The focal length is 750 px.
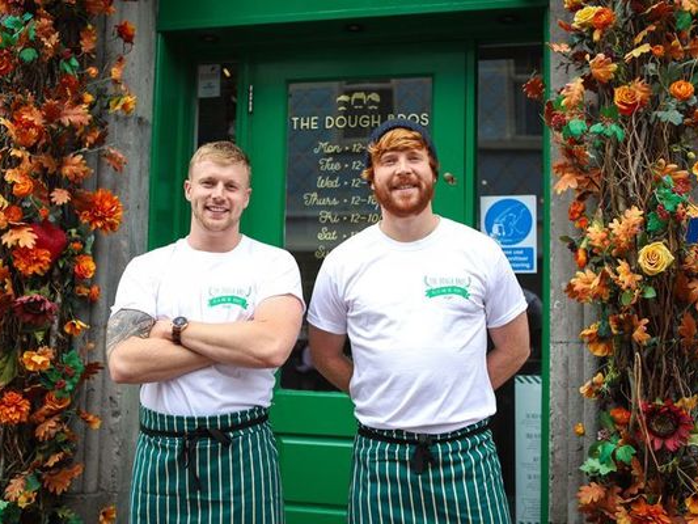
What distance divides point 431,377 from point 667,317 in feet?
3.03

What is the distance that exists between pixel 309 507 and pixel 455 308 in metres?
1.60

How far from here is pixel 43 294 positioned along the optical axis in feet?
10.4

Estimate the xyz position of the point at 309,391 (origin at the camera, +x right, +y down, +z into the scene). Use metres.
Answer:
(-0.18, 0.61, 3.53)

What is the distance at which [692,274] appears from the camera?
2590mm

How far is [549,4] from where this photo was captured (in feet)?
10.2

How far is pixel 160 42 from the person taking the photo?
11.8 feet

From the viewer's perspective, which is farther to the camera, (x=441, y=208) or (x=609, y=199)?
(x=441, y=208)

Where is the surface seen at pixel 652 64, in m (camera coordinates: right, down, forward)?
(1.07, -0.69, 2.67)

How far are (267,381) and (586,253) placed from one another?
3.95 feet

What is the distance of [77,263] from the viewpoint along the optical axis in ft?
10.5

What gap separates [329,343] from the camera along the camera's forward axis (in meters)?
2.57

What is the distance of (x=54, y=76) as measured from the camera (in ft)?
10.9

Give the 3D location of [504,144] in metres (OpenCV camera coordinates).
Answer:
(0.73, -0.55, 3.55)

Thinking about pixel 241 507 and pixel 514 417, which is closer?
pixel 241 507

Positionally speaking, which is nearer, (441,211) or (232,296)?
(232,296)

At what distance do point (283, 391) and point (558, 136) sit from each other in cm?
170

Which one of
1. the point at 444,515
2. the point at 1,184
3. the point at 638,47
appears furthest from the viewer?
the point at 1,184

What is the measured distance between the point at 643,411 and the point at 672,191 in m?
0.75

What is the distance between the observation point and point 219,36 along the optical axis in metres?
3.66

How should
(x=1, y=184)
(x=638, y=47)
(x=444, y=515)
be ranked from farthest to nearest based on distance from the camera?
(x=1, y=184) > (x=638, y=47) > (x=444, y=515)

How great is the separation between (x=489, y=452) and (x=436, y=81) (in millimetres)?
1862

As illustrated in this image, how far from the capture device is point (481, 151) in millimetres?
3511
